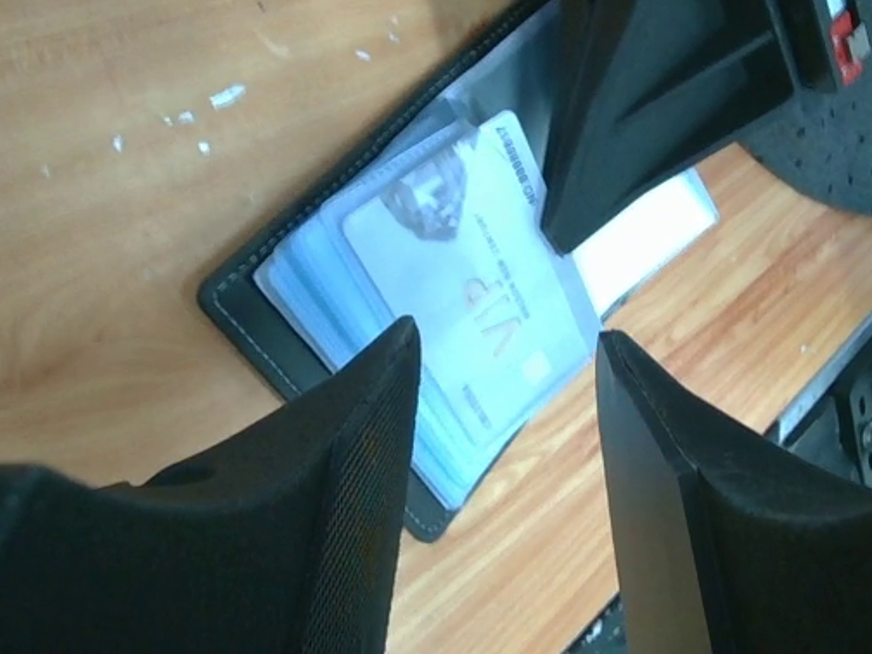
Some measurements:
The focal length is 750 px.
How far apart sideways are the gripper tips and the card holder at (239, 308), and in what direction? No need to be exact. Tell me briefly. Something like 6 centimeters to the left.
